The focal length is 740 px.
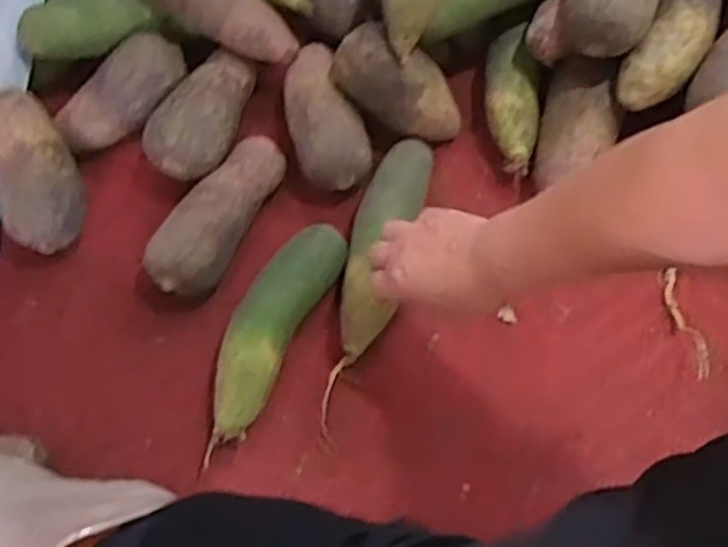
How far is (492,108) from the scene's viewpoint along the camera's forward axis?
69.6 cm

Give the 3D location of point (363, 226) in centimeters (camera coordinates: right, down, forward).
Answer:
(-0.1, -4.2, 65.4)

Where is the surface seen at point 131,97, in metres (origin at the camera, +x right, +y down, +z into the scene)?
(-0.221, -0.168, 0.700)

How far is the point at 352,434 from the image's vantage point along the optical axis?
635 mm

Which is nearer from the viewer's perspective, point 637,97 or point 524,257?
point 524,257

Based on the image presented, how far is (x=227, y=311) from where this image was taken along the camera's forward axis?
69.2cm

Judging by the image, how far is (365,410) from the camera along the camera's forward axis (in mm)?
642

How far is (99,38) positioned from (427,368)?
1.461 feet

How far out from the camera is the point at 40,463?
598 millimetres

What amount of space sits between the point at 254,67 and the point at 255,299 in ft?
0.81

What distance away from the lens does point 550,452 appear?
642 mm

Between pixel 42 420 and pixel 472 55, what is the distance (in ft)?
1.72

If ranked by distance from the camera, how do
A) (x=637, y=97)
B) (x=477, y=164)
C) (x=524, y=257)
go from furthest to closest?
(x=477, y=164) > (x=637, y=97) > (x=524, y=257)

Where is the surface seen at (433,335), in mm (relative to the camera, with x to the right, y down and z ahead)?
(62, 55, 656)

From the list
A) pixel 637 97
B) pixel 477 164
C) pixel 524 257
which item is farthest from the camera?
pixel 477 164

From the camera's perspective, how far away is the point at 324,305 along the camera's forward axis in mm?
680

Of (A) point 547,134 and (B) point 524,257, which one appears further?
(A) point 547,134

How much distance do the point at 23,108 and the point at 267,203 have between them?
23.5 centimetres

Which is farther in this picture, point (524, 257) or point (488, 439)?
point (488, 439)

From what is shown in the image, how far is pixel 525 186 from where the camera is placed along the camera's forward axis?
2.314 feet

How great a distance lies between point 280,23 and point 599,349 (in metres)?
0.42

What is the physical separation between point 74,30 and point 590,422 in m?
0.60

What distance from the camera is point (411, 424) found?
641 mm
